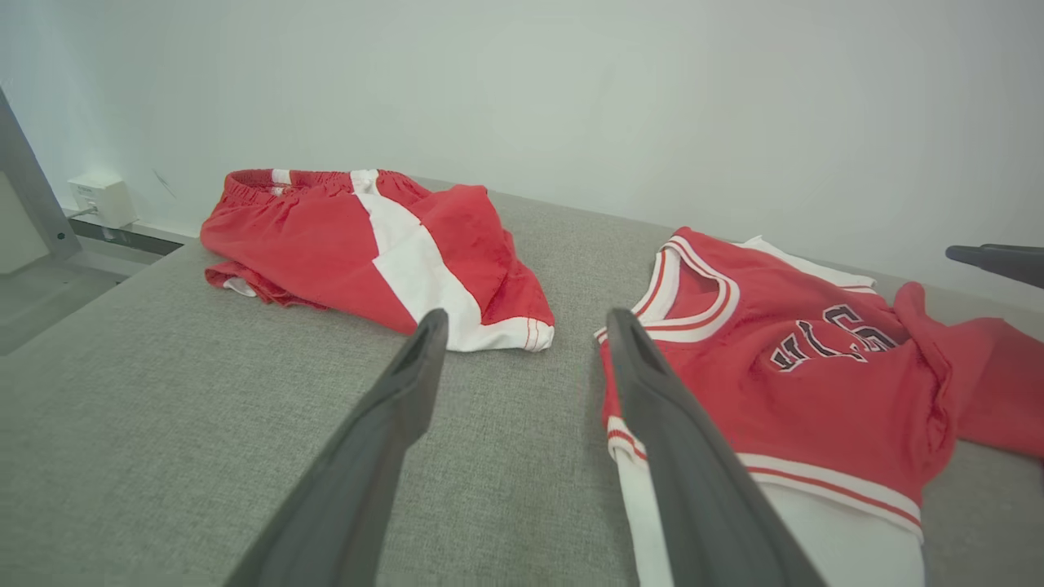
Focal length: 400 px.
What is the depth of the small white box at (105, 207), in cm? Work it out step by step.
Real span: about 10.3 cm
Opposite edges: (93, 174), (113, 228)
Span in pixels = sqrt((113 - 93)^2 + (228 - 174)^2) = 58 px
Distance from the camera = focal length * real span / span in pixels = 400 * 10.3 / 58 = 71.0 cm
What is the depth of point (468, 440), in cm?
19.0
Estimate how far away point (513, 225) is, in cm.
37.4
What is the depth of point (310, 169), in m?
0.648
